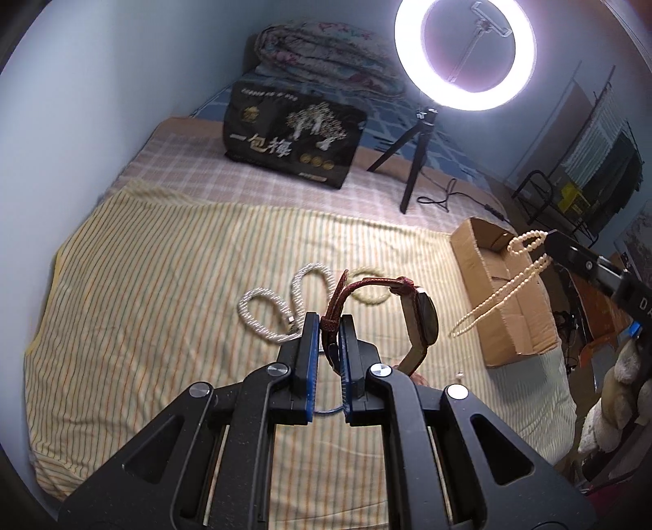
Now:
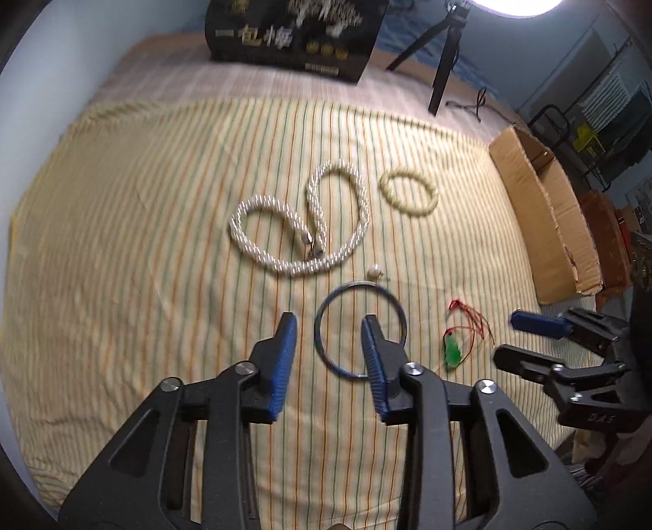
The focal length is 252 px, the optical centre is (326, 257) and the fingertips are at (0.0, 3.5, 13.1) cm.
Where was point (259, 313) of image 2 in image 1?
[255, 365]
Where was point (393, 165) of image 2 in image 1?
[358, 265]
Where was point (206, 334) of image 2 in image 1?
[218, 375]
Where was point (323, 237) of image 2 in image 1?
[301, 319]
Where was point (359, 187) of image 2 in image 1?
[329, 283]
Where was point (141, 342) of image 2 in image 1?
[171, 375]
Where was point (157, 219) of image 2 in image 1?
[187, 295]
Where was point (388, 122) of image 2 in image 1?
[360, 226]
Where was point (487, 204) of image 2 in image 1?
[438, 289]
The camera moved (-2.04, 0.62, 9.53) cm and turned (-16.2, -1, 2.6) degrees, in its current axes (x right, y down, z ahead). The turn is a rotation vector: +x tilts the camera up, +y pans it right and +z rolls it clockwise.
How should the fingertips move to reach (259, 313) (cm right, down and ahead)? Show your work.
In image 1: (255, 365)
Lens distortion: too large to triangulate
Estimated depth ≈ 16.3 cm
Right of the camera ≈ -4.5 cm
Down from the camera ≈ 3.8 cm
From the fingertips = (right, down, depth) - fingertips = (-4.5, 3.8, 16.3) - (0.0, 3.5, 13.1) = (-4.5, 0.3, 3.2) cm
Is that point where the fingertips would close? no
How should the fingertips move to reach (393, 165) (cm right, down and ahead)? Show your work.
In image 1: (358, 265)
Lens distortion: too large to triangulate
Estimated depth ≈ 24.4 cm
Right of the camera ≈ 6.9 cm
Down from the camera ≈ -9.6 cm
From the fingertips = (right, down, depth) - fingertips = (6.9, -9.6, 24.4) - (0.0, 3.5, 13.1) = (6.9, -13.1, 11.3) cm
Is that point where the fingertips would close? no
